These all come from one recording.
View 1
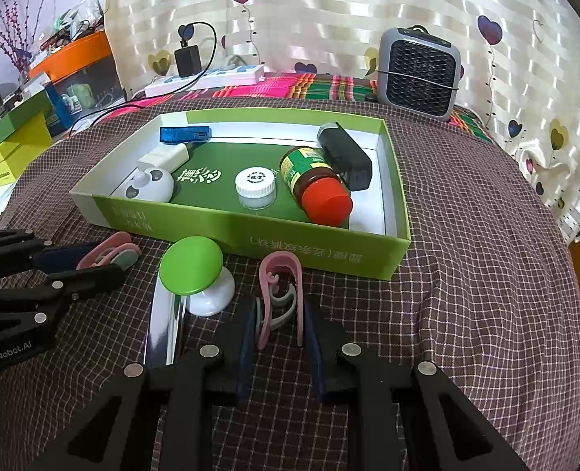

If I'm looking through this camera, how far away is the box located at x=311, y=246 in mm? 124mm
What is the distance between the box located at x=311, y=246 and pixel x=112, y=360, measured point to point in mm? 128mm
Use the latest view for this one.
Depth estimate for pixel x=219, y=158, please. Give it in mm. 215mm
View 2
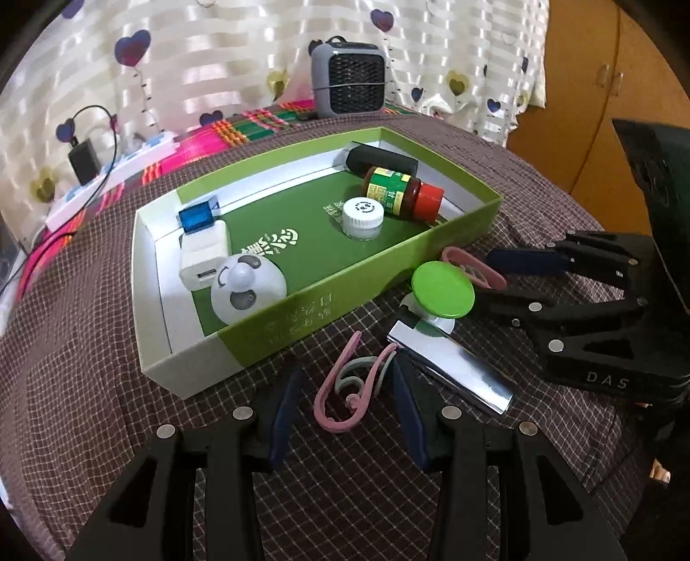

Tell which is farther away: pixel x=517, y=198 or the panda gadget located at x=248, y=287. pixel x=517, y=198
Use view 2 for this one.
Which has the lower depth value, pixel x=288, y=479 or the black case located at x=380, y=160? pixel x=288, y=479
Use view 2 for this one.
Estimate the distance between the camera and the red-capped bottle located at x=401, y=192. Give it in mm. 167mm
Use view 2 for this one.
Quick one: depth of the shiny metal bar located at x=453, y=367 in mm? 117mm
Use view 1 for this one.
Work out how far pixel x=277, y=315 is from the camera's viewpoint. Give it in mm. 121mm
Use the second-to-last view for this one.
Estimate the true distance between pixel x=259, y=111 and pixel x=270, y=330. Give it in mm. 193mm
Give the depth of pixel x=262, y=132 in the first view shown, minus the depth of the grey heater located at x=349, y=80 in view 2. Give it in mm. -53mm
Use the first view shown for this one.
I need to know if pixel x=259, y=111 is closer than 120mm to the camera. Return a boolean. false
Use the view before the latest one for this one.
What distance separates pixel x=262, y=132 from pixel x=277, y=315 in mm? 180mm
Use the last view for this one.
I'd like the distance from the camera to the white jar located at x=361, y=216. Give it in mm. 160mm
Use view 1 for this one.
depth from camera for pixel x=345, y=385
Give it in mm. 66mm
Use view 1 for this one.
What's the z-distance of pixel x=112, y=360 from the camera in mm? 101mm
